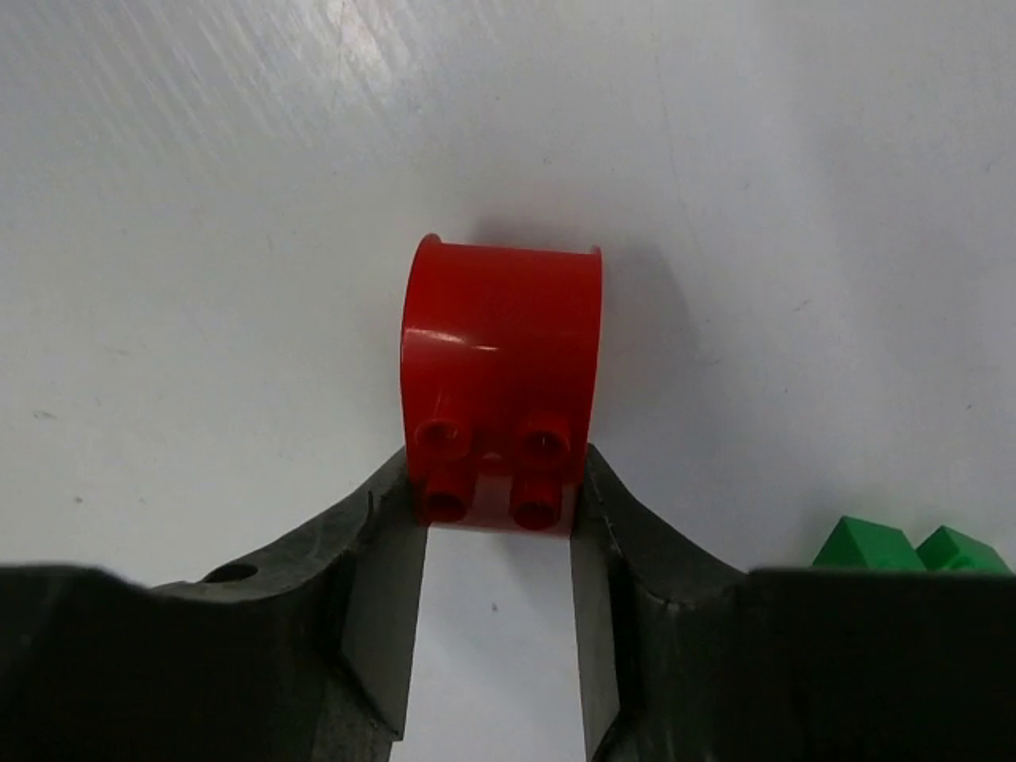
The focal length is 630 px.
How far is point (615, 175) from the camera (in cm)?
12.2
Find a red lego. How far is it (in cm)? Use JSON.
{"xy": [499, 321], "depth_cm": 10.3}
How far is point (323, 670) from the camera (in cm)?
6.9
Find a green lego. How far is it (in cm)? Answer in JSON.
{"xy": [946, 551], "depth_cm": 14.8}
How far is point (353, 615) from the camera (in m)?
0.08
